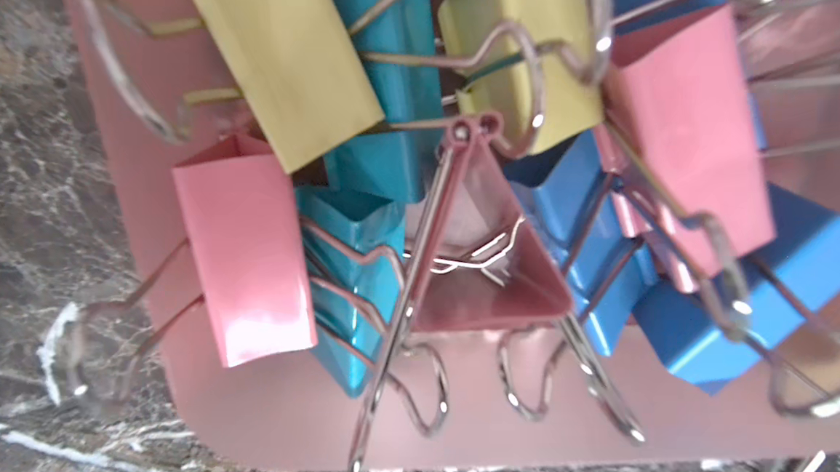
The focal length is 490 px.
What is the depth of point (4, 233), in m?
0.15
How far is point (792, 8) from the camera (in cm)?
12.5
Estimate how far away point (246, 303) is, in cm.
11.9
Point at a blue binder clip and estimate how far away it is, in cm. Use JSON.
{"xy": [559, 180], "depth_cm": 12.0}
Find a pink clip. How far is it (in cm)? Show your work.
Pixel: (229, 182)
Endpoints: (221, 141), (275, 354)
Apparent span = √((275 − 221)² + (354 − 141)²) = 220 px
Actual span ≈ 5.0 cm
Distance from the camera = focal length × actual span / apparent span = 490 × 5.0 / 220 = 11.1 cm
